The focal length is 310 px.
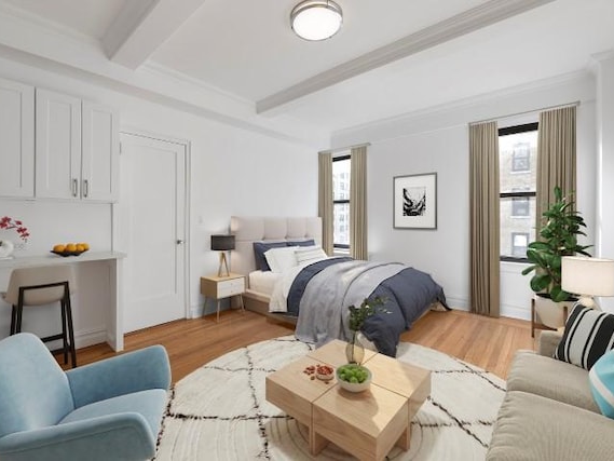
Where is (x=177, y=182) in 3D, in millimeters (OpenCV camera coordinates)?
(-1630, -597, 3864)

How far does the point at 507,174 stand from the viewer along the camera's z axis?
13.8 feet

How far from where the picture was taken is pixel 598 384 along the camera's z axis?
4.94 feet

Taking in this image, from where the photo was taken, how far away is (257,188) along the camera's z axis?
4.86 meters

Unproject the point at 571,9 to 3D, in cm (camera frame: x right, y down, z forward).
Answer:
(190, -159, 228)

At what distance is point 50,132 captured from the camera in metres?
2.70

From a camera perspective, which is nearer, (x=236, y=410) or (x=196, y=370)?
(x=236, y=410)

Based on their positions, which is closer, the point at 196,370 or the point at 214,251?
the point at 196,370

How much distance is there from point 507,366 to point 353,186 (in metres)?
3.52

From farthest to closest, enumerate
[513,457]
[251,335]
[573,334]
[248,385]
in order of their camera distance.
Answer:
[251,335] > [248,385] > [573,334] > [513,457]

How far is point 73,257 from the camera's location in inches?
110

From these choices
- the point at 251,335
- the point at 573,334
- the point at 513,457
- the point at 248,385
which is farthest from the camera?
the point at 251,335

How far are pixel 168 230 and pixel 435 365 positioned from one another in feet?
10.7

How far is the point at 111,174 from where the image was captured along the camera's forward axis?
10.1 ft

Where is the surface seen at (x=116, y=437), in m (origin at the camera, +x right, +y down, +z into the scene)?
(-0.72, 0.78, 1.15)

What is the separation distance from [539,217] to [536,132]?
109 centimetres

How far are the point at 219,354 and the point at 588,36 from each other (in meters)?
4.41

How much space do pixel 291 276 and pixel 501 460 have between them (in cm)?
270

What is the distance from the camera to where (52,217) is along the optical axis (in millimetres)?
2906

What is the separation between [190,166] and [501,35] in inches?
136

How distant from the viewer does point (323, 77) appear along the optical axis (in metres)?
3.47

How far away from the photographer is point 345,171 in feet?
19.4

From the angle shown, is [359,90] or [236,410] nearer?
[236,410]
